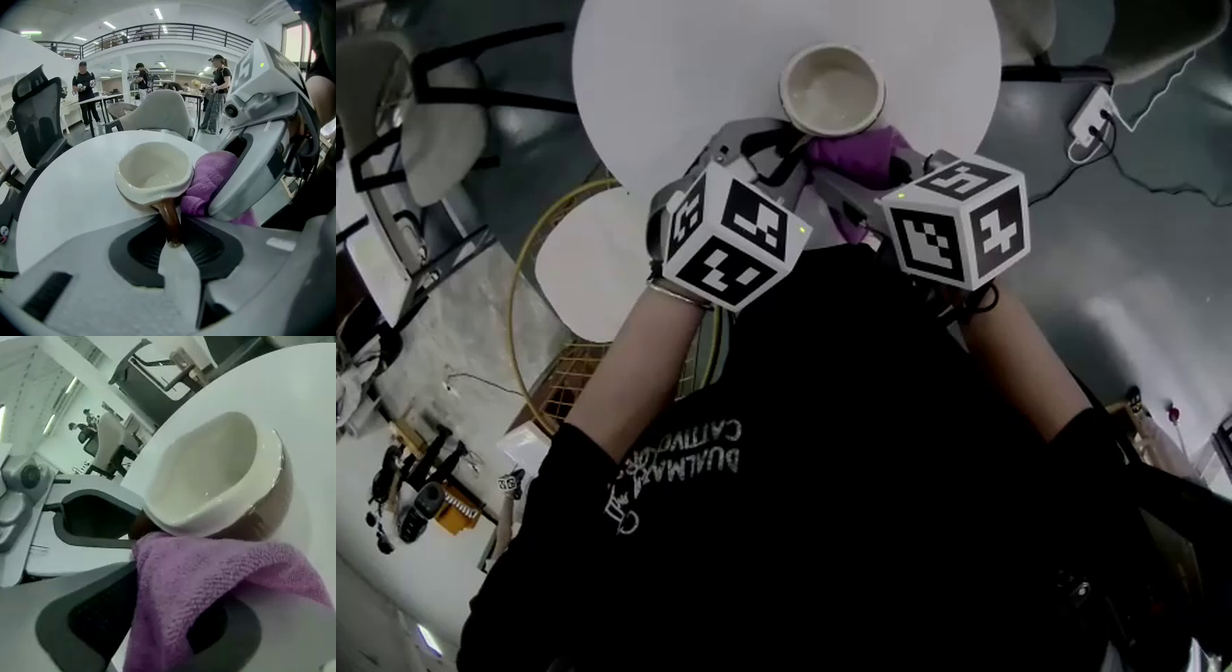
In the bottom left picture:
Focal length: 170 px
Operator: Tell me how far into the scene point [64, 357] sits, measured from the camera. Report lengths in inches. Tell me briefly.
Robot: The distance from the camera to point [64, 357] is 74.8 inches.
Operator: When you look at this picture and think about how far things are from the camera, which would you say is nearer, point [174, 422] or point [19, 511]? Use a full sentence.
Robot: When point [174, 422] and point [19, 511] are compared by distance to the camera, the closer is point [19, 511].
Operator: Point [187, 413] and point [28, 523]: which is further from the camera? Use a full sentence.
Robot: Comparing point [187, 413] with point [28, 523], the object at greater depth is point [187, 413].
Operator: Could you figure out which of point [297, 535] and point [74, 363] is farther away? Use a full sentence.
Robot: Of the pair point [297, 535] and point [74, 363], the one farther out is point [74, 363].
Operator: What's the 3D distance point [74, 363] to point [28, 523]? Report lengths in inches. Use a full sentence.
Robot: The vector from point [74, 363] to point [28, 523] has a length of 129.5 inches.
